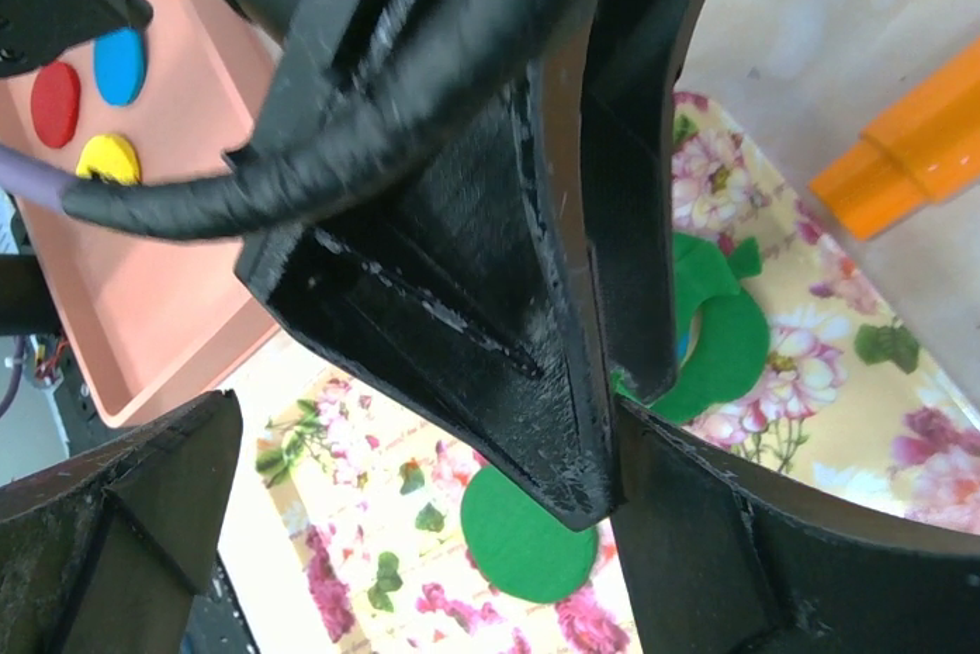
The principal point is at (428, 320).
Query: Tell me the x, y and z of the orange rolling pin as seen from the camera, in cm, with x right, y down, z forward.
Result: (14.5, -5.2, 16.8)
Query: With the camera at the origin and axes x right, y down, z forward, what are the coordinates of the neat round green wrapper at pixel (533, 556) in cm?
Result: (4.6, 10.2, 26.3)
